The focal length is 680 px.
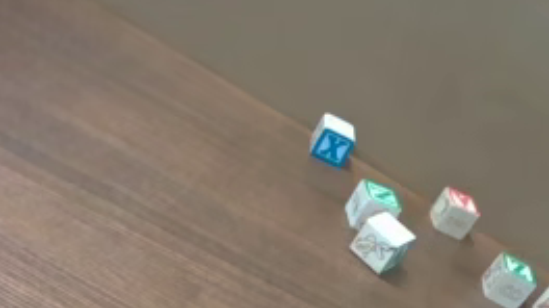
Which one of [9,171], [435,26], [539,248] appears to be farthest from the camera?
[539,248]

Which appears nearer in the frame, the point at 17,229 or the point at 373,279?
the point at 17,229

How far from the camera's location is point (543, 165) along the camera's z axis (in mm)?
585

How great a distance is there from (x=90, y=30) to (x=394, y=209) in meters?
0.29

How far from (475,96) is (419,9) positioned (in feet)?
0.29

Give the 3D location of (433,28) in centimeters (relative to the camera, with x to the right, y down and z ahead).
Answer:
(13.6, -10.7, 57.4)

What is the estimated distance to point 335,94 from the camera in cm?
62.1

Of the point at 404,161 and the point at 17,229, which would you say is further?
the point at 404,161

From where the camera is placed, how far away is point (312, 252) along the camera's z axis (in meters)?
0.46

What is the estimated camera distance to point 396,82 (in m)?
0.60

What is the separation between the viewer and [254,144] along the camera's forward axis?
1.823 ft

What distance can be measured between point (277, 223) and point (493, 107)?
23.7cm

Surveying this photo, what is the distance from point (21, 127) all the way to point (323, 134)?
0.790ft

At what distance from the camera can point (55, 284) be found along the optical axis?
33.8 centimetres

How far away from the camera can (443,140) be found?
1.987 feet

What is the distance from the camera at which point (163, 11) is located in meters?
0.64

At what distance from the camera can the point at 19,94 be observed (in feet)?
1.53

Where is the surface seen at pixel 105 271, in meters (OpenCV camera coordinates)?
(-0.086, 0.061, 0.361)

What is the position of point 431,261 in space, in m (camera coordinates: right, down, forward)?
(0.126, 0.085, 0.524)

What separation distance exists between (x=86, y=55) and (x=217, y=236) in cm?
21.0

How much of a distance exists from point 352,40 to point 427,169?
0.14 metres

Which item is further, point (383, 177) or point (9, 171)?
point (383, 177)

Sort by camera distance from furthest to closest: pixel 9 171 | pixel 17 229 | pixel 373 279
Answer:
pixel 373 279, pixel 9 171, pixel 17 229
